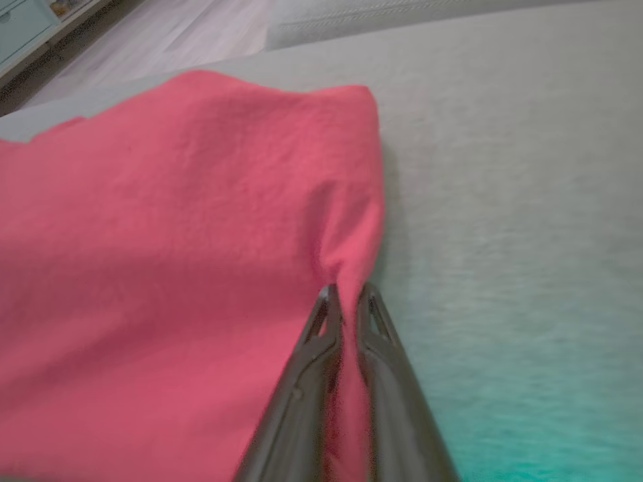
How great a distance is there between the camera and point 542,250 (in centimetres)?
9.3

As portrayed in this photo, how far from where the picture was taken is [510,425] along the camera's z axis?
0.071 meters

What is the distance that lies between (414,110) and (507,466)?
13.7 centimetres

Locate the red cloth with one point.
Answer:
(117, 254)

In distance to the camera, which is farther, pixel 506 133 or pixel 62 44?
pixel 62 44

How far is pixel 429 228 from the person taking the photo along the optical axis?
10.8 centimetres

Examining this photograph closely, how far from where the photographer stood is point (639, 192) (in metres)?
0.095

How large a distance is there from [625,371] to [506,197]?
0.197 feet

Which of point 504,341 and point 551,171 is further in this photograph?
point 551,171

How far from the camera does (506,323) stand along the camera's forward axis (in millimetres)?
84

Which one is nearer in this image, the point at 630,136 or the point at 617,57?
the point at 630,136

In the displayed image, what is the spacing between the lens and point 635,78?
0.125m

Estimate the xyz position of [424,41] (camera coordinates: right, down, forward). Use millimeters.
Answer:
(59, -114, 192)

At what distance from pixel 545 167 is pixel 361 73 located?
0.118 m

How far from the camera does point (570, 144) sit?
0.113 metres

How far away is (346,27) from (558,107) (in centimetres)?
33.4

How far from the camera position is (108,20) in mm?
2289

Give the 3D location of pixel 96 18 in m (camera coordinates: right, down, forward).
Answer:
(-1.512, -1.496, 2.356)
